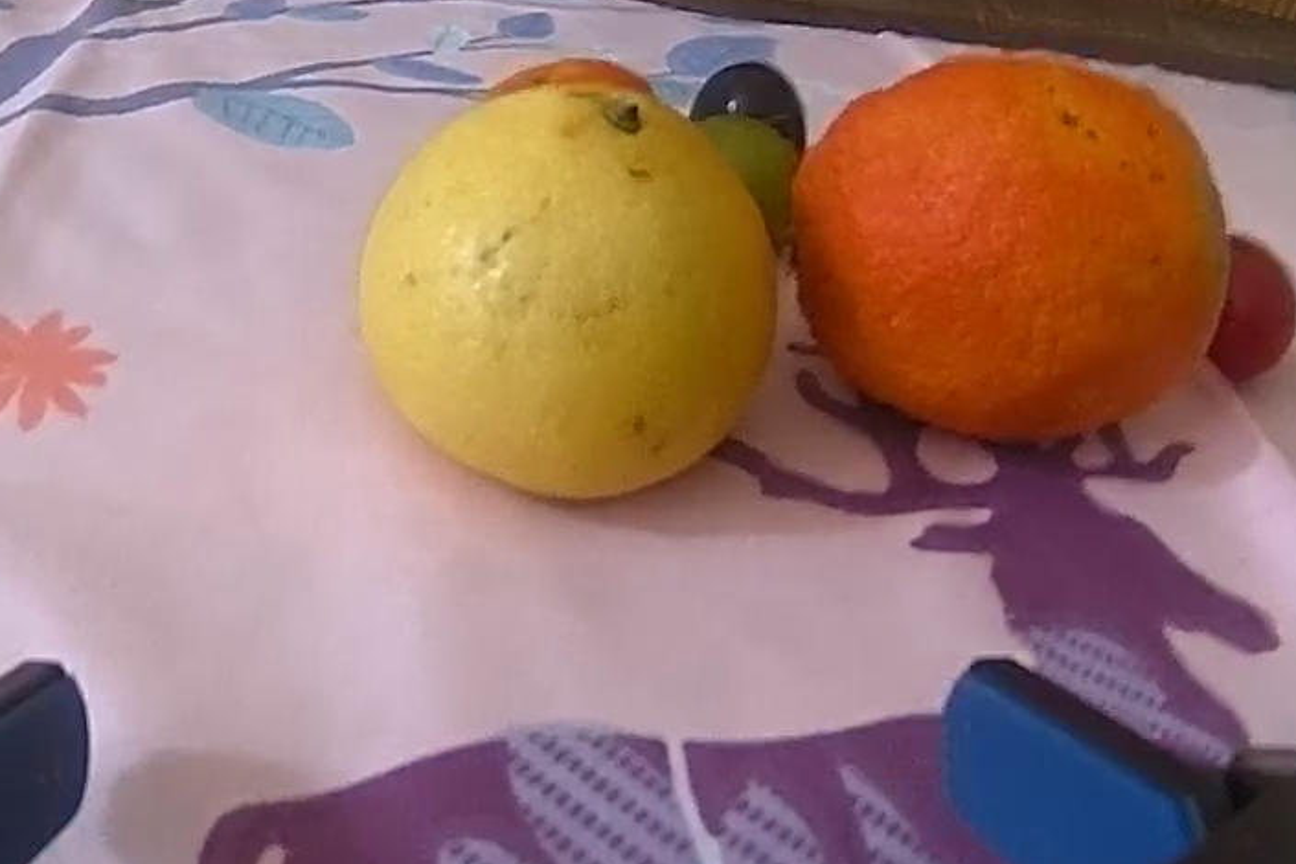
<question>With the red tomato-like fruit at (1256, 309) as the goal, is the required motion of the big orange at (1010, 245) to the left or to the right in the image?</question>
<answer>right</answer>
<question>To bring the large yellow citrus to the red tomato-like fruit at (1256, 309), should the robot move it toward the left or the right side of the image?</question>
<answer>right</answer>
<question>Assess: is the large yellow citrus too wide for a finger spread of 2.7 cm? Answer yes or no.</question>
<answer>Yes.</answer>
